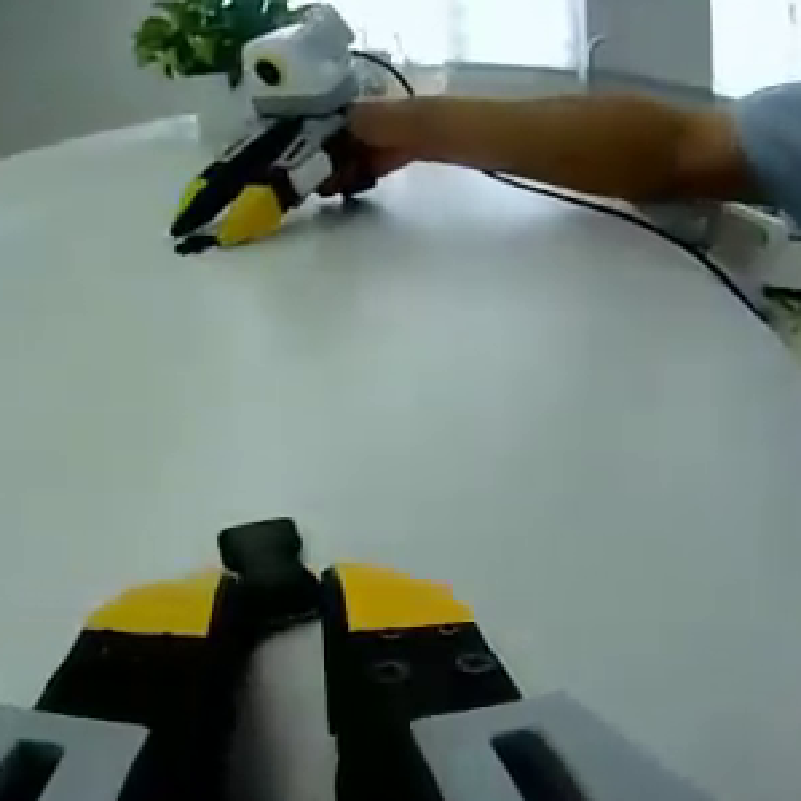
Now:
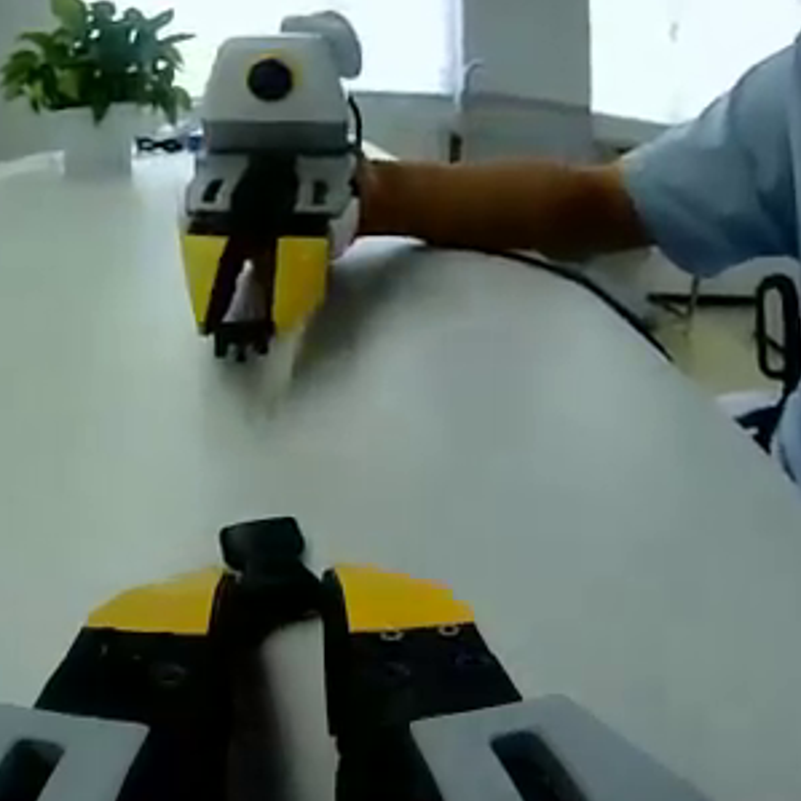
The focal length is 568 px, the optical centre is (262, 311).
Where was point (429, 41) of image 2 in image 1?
[552, 15]
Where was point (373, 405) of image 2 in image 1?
[528, 358]
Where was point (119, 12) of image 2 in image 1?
out of view
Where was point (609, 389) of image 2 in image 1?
[732, 360]
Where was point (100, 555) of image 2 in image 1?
[295, 475]
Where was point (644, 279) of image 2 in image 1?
[761, 268]
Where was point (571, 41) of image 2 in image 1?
[692, 20]
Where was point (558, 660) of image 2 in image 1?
[688, 581]
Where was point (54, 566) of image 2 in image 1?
[253, 483]
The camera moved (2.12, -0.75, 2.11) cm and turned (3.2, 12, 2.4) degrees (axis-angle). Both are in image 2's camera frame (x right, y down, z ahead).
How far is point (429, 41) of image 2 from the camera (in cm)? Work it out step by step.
Match in image 1: (552, 15)
Lens distortion: too large to triangulate
Estimated depth: about 219.6 cm
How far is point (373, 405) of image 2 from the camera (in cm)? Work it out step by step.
Match in image 1: (528, 358)
Lens distortion: too large to triangulate
Estimated depth: about 20.8 cm
